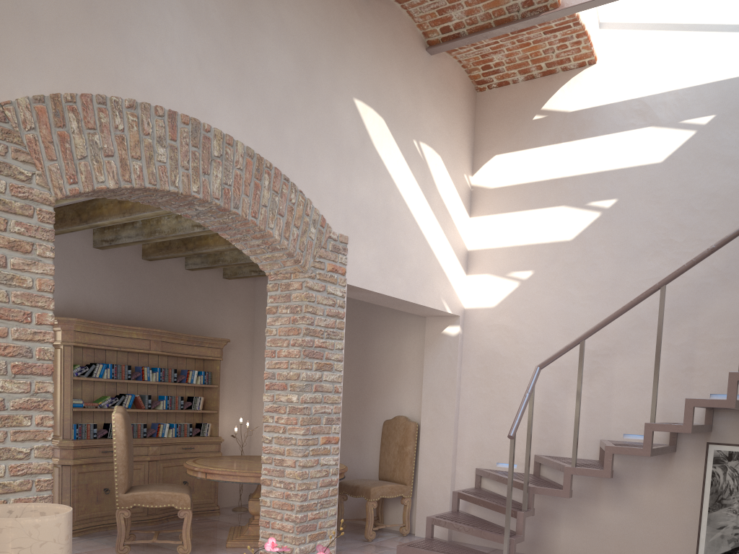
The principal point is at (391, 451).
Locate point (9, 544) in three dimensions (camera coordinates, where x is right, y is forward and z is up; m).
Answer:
(-1.55, 2.64, -0.38)

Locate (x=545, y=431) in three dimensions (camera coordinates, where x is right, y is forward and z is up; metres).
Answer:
(1.42, 6.02, 0.18)

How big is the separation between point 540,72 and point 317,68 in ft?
8.12

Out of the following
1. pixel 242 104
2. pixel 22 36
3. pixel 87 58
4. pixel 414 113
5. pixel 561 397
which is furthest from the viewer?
pixel 561 397

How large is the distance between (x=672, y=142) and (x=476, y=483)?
133 inches

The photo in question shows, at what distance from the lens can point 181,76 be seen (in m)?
3.56

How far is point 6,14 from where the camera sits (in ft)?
9.24

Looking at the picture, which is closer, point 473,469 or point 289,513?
point 289,513

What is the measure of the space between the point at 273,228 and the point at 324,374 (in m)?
1.07

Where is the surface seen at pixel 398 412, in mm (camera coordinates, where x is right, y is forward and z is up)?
(67, 6925, 418)

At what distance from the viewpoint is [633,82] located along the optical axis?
18.0 feet

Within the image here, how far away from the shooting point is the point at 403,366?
270 inches

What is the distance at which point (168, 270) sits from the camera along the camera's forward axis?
275 inches

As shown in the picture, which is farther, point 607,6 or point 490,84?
point 490,84

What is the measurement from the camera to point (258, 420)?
8.09 m

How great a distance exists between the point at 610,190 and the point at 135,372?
480 cm

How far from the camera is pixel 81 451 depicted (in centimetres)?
600

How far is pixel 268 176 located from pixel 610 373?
3262mm

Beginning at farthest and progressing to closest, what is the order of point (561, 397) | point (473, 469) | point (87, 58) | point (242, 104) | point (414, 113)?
1. point (473, 469)
2. point (561, 397)
3. point (414, 113)
4. point (242, 104)
5. point (87, 58)

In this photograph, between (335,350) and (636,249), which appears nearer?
(335,350)

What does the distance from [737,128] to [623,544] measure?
3.43 meters

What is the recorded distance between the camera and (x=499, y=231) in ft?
20.3

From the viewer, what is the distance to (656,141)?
17.7 feet
